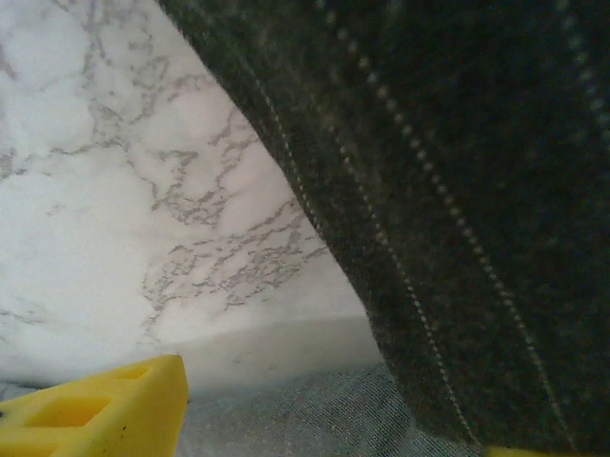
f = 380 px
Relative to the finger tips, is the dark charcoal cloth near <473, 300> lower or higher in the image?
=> In the image, the dark charcoal cloth near <473, 300> appears higher than the finger tips.
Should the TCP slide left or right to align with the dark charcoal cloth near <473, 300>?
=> Right for the dark charcoal cloth near <473, 300>.
